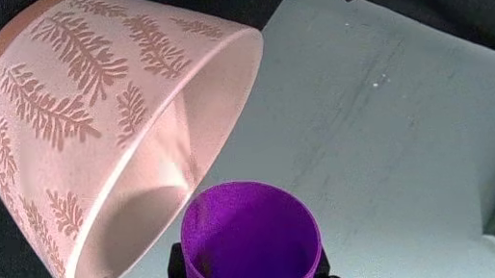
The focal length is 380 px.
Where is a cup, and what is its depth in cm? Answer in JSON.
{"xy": [106, 97], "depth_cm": 11.8}
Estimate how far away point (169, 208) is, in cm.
22.5
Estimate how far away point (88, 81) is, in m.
0.123
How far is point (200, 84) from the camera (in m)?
0.216
